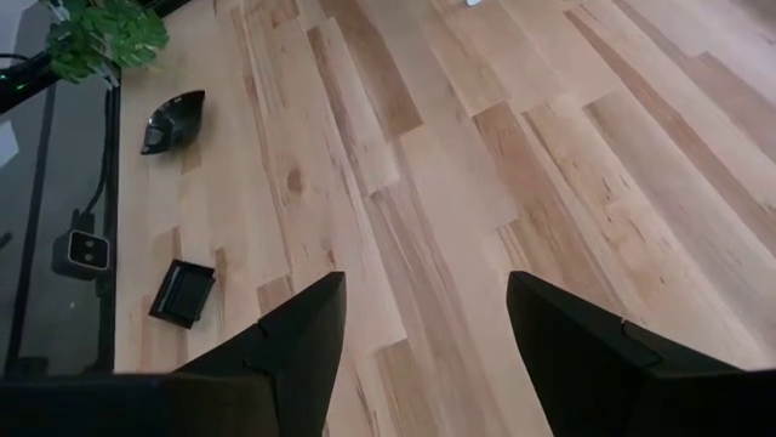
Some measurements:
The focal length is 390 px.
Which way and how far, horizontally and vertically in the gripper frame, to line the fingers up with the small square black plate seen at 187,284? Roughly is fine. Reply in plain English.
Aligning the claw with the small square black plate seen at 187,284 in the end effector's frame takes 23 cm to the left and 15 cm down.
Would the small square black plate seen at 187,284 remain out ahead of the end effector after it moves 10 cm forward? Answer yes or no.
Yes
